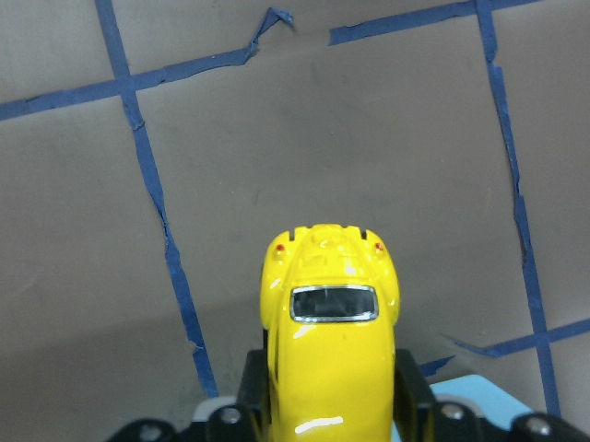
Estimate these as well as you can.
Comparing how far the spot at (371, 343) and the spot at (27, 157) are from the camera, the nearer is the spot at (371, 343).
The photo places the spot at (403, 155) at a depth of 11.3in.
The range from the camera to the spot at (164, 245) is 11.2in.
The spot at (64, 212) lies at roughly 11.0in from the camera.
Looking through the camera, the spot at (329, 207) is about 11.3in away.
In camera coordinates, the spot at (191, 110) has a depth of 10.9in.
